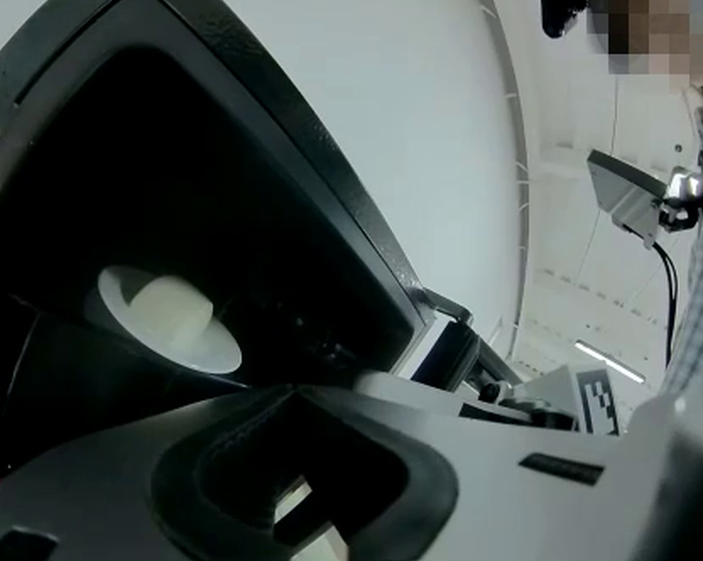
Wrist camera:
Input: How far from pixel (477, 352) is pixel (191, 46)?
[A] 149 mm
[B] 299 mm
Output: [B]
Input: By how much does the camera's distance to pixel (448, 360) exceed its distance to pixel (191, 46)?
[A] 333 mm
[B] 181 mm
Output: [B]
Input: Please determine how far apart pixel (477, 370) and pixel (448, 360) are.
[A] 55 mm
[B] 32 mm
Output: [A]
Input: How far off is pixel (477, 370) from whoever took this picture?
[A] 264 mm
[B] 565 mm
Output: [A]
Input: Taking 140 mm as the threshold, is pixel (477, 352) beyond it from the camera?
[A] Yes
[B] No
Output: [A]
